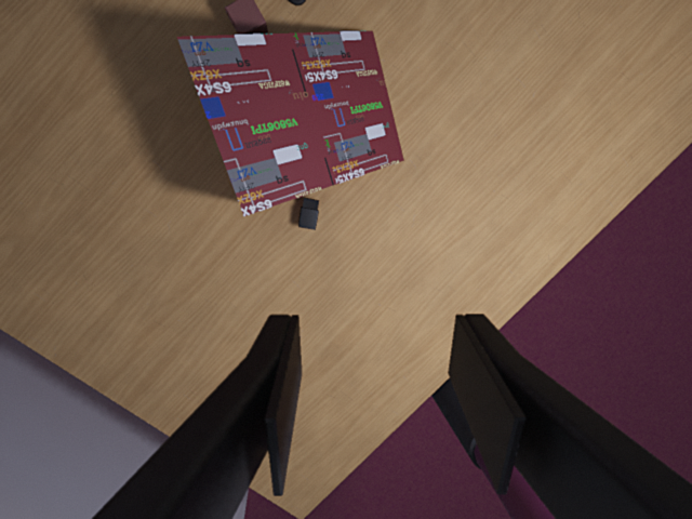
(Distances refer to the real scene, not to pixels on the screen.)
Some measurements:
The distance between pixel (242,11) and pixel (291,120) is 12 cm.
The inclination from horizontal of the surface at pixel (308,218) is 0°.
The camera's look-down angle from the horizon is 75°.
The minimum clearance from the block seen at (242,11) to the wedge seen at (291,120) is 2 cm.
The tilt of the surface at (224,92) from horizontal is 31°.
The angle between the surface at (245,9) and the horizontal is 0°.
